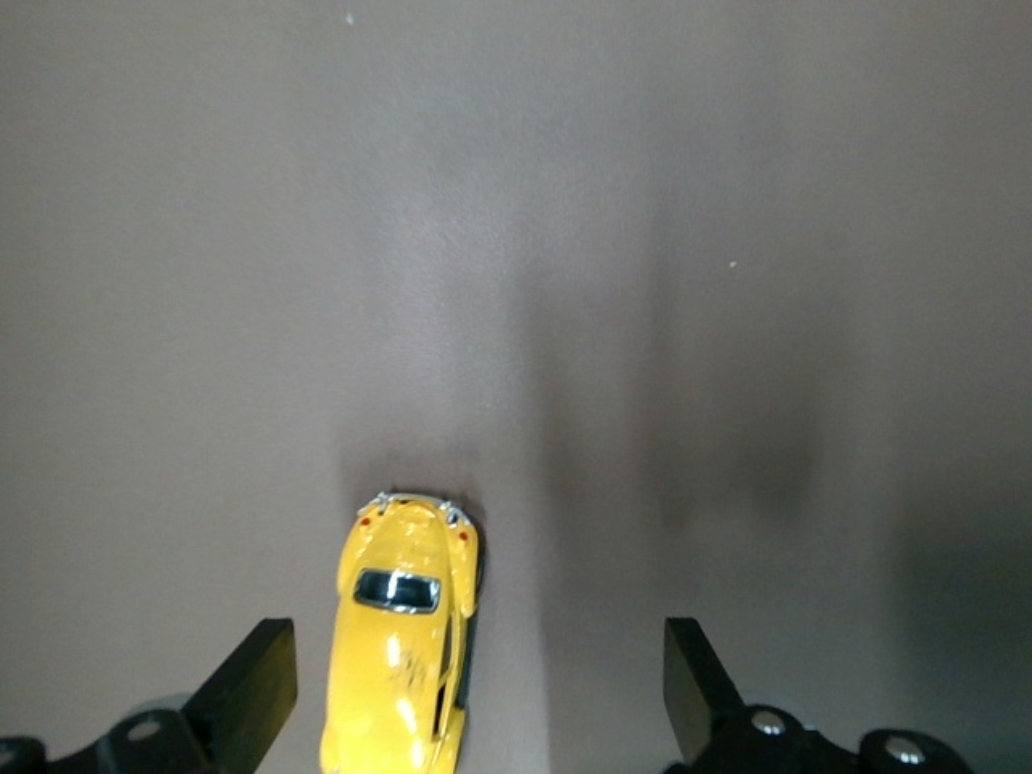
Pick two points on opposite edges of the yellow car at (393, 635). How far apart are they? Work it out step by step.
Physical size ≈ 4.3 cm
Opposite edges: (335, 630), (468, 643)
Size in the image = √((468 − 335)² + (643 − 630)²) = 134 px
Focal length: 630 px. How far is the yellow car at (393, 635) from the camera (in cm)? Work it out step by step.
Depth = focal length × physical size / size in the image = 630 × 4.3 / 134 = 20.2 cm
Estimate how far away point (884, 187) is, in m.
0.196
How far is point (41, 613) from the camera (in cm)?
23.5
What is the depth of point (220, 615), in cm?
23.1
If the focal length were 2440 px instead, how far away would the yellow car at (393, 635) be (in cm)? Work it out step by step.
Depth = focal length × physical size / size in the image = 2440 × 4.3 / 134 = 78.3 cm
